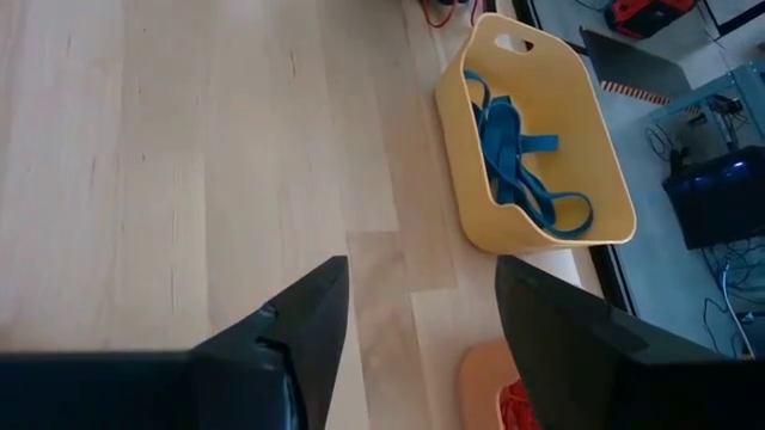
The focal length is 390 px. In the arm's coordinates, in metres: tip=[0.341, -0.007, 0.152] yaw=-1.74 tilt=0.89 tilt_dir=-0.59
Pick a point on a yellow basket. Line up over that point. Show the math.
Yellow basket: at (540, 77)
Going straight down, the gripper lands at: (281, 339)
Offset right in the image ≈ 0.224 m
Offset up in the image ≈ 0.263 m
Image right, in the arm's axes = (cos(yaw), sin(yaw)) = (cos(-1.74), sin(-1.74)) = (-0.168, -0.986)
Image up, in the arm's axes = (-sin(yaw), cos(yaw)) = (0.986, -0.168)
Move = offset right × image right + offset up × image up = 0.224 × (-0.168, -0.986) + 0.263 × (0.986, -0.168) = (0.222, -0.265) m
Target = tip + move = (0.341, -0.007) + (0.222, -0.265) = (0.563, -0.272) m
Length of the move = √(0.222² + (-0.265)²) = 0.346 m
Lined up to begin with (within 0.02 m)? 0.346 ≥ 0.02, so no
